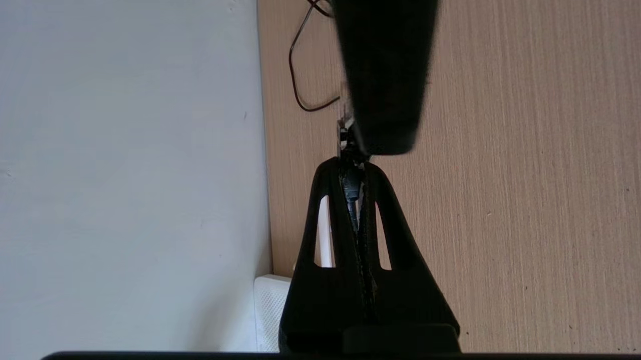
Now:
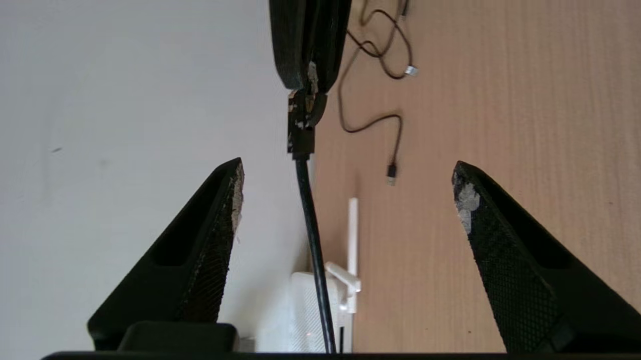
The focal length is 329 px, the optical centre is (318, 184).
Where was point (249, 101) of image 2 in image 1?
[179, 79]
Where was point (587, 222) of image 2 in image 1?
[598, 210]
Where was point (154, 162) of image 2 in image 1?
[57, 172]
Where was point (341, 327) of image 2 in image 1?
hidden
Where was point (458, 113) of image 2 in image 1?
[440, 86]
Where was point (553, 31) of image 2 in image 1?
out of view
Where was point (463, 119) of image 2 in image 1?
[446, 93]
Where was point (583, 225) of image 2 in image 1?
[593, 213]
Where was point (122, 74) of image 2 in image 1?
out of view
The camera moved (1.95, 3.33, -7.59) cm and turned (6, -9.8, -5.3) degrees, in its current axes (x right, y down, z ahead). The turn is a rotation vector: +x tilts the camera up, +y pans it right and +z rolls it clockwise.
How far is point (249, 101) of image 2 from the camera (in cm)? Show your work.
In image 1: (179, 79)
Lens distortion: small
With the camera's turn undone = (179, 79) rotated by (-6, 9.8, 5.3) degrees = (252, 111)
Shift in y = 111 - 101 = 10 px
Pixels from centre = 111 - 184 = -73 px
Depth = (focal length * move down - pixels from centre * move ahead) / shift = (329 * 3.33 - (-73) * (-7.59)) / 10 = (1095.57 - 554.07) / 10 = 541.5 / 10 = 54.1 cm
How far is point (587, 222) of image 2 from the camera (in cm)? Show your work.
In image 1: (598, 210)
Lens distortion: small
With the camera's turn undone = (598, 210) rotated by (-6, 9.8, 5.3) degrees = (714, 288)
Shift in x = 714 - 587 = 127 px
Pixels from centre = 714 - 318 = 396 px
Depth = (focal length * move right - pixels from centre * move ahead) / shift = (329 * 1.95 - 396 * (-7.59)) / 127 = (641.55 - (-3005.64)) / 127 = 3647.19 / 127 = 28.7 cm
